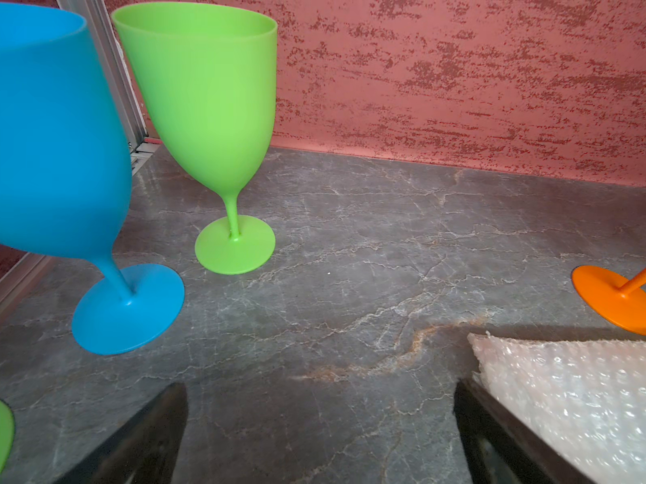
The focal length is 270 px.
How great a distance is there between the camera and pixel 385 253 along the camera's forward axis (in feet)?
0.912

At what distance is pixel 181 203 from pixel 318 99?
231 mm

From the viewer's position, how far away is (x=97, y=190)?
0.419ft

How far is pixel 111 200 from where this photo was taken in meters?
0.138

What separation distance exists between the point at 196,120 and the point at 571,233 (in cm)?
42.0

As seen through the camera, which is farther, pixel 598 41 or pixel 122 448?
pixel 598 41

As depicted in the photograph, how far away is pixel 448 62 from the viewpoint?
1.153ft

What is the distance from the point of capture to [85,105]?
0.109m

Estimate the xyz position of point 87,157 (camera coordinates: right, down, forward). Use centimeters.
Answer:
(-10.2, -3.4, 11.6)

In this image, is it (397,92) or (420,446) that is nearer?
(420,446)

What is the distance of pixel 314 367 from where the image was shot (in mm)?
194

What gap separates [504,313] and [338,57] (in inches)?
13.17

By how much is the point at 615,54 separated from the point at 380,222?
36.2 centimetres

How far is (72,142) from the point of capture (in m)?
0.108

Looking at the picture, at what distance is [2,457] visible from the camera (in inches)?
5.65

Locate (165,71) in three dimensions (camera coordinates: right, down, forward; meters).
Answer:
(-0.074, -0.076, 0.127)

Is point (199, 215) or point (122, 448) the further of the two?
point (199, 215)
